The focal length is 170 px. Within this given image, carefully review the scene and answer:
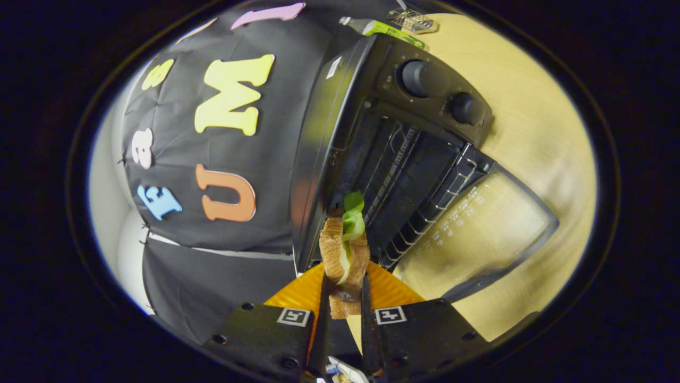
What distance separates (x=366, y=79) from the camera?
3.49 inches

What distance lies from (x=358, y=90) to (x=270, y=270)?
90.5cm

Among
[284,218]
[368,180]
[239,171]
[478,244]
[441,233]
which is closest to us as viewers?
[478,244]

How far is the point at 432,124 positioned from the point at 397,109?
0.135 ft

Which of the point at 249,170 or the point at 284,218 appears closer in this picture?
the point at 249,170

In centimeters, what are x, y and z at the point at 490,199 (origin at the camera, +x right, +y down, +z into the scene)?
(18.8, 0.8, 16.1)

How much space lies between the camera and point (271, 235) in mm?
719

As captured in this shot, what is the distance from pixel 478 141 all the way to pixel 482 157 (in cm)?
2.6

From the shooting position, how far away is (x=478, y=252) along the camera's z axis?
162 millimetres

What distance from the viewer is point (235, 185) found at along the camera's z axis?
1.834ft

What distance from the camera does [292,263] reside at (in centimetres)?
81.0

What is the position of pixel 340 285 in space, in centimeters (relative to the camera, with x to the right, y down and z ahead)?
(-0.3, 7.8, 11.0)

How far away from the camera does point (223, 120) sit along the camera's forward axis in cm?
42.3

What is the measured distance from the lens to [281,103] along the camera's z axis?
450 millimetres

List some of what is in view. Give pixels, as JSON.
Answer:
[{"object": "sandwich", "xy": [343, 255]}]

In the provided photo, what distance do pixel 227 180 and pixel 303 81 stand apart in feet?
1.611

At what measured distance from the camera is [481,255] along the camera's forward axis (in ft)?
0.516

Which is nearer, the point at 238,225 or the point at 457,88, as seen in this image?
the point at 457,88
